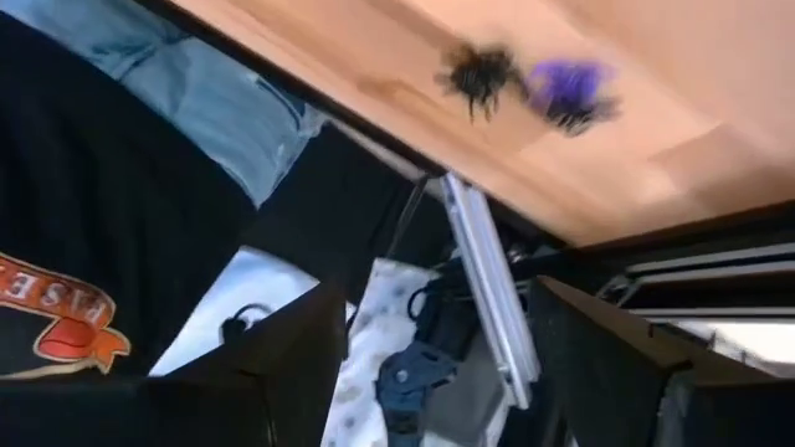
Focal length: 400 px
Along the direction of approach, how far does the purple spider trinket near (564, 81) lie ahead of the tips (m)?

0.070 m

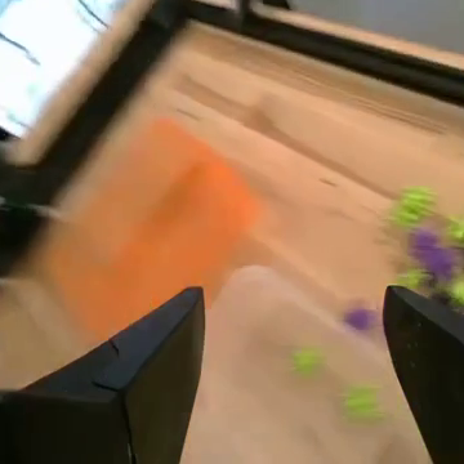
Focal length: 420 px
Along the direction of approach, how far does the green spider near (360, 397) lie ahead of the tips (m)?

0.139 m

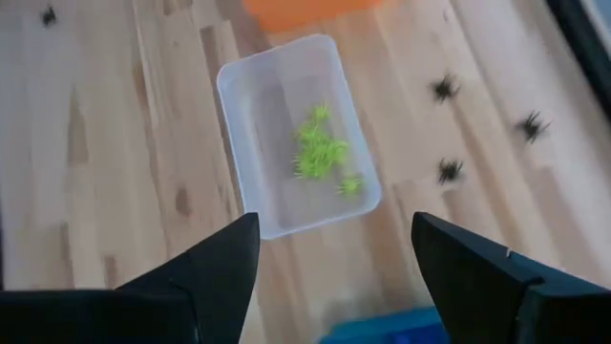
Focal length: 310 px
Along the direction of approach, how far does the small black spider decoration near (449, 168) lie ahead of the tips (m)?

0.221 m

